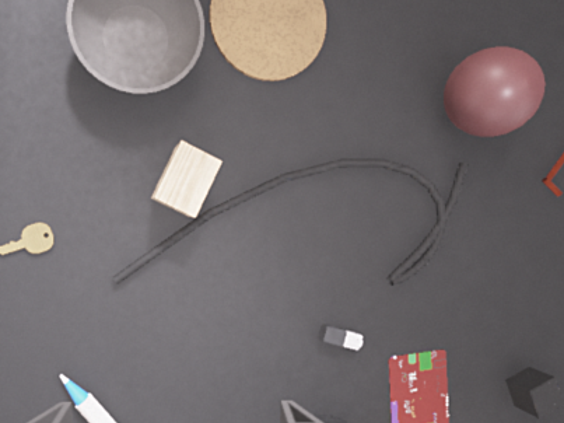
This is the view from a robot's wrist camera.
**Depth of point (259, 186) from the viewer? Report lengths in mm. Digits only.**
361

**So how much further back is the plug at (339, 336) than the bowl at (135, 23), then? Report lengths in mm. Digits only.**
50

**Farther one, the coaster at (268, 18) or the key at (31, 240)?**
coaster

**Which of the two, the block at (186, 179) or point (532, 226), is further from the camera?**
point (532, 226)

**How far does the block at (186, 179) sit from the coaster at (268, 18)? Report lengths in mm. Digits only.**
145

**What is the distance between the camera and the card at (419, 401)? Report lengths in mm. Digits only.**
418

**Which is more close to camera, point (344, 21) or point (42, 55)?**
point (42, 55)

